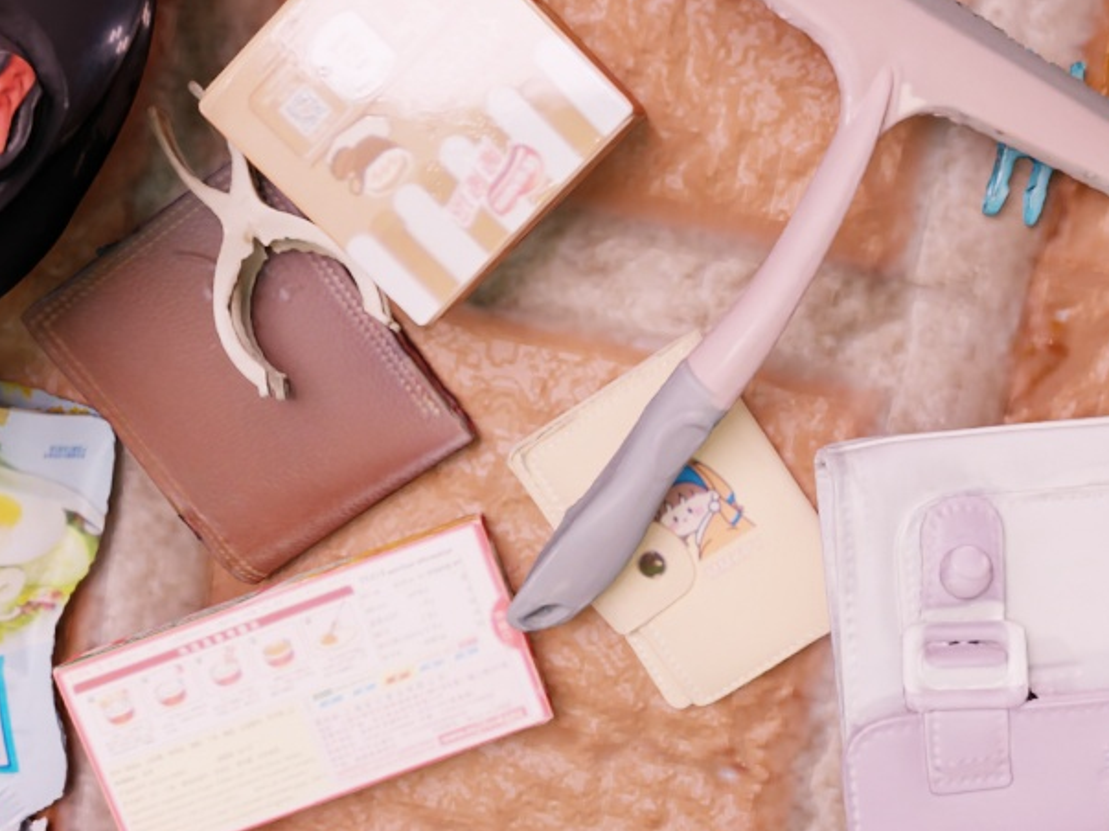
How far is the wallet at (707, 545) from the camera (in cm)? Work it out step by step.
Edges: (597, 390), (776, 667)
Real span: about 11.5 cm
Apparent span = sqrt((776 - 597)^2 + (667 - 390)^2) = 330 px
Focal length: about 1690 px
Depth = focal length * real span / apparent span = 1690 * 11.5 / 330 = 58.9 cm
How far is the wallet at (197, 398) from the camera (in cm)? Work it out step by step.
Edges: (137, 229), (361, 516)
Real span: about 12.4 cm
Apparent span = sqrt((361 - 137)^2 + (516 - 229)^2) = 364 px
Depth = focal length * real span / apparent span = 1690 * 12.4 / 364 = 57.6 cm
